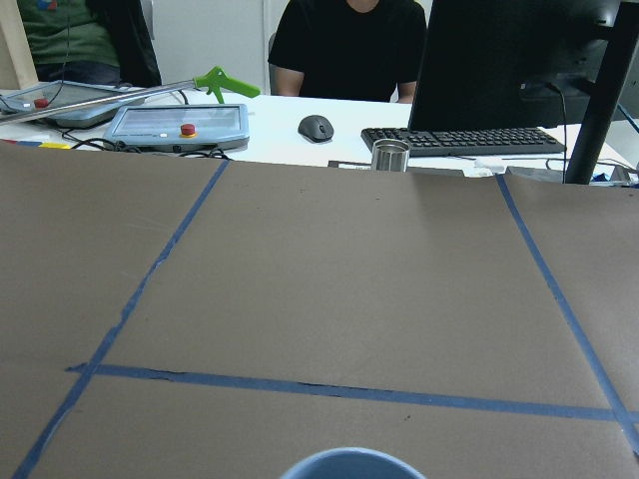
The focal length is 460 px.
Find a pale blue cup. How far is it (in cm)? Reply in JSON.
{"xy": [344, 463], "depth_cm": 19.2}
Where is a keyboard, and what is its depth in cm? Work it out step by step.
Pixel: (511, 140)
Opposite edges: (365, 142), (559, 142)
Size in pixels = 559 - 365 = 194 px
Real size ~ 43.7 cm
Distance from the camera = focal length * real size / size in pixels = 460 * 43.7 / 194 = 103.6 cm
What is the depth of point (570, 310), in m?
0.430
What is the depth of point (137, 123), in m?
1.006
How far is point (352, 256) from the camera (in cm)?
49.0
